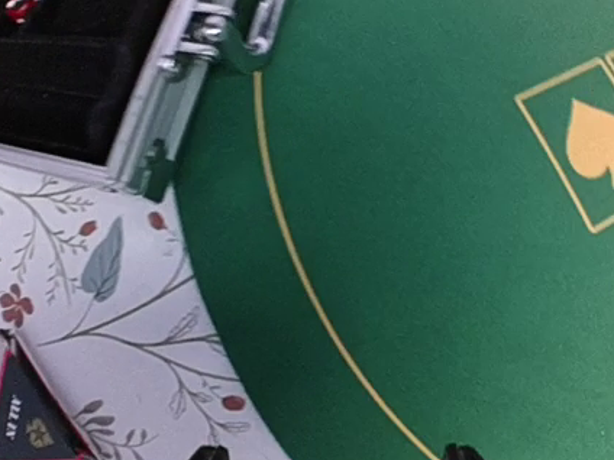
Operator: Depth of the surface at (44, 324) from the viewer?
A) 11.7cm
B) 17.9cm
Robot: B)
Operator: In this picture, how far from the camera is the surface at (119, 57)?
A) 13.8cm
B) 60.3cm
C) 6.6cm
D) 28.9cm
Robot: A)
Operator: Could you estimate how far the surface at (524, 305) is from the camera?
A) 15.0cm
B) 3.1cm
C) 6.8cm
Robot: A)
Operator: Guess how far the surface at (552, 232) is from the lens.
A) 7.8cm
B) 29.6cm
C) 4.0cm
D) 15.2cm
Robot: D)
Operator: What's the z-distance of the surface at (148, 80) from the camera?
A) 14.0cm
B) 6.4cm
C) 9.4cm
Robot: A)
Operator: I want to know how far the surface at (346, 115) is from the camera.
A) 17.1cm
B) 7.8cm
Robot: A)
Operator: Please tell me the depth of the surface at (409, 295) as seen from the camera.
A) 31.1cm
B) 7.9cm
C) 61.5cm
D) 15.7cm
Robot: D)
Operator: need distance the surface at (524, 305) to the surface at (148, 80)
A) 21.4cm
B) 9.0cm
C) 13.9cm
D) 32.9cm
Robot: C)
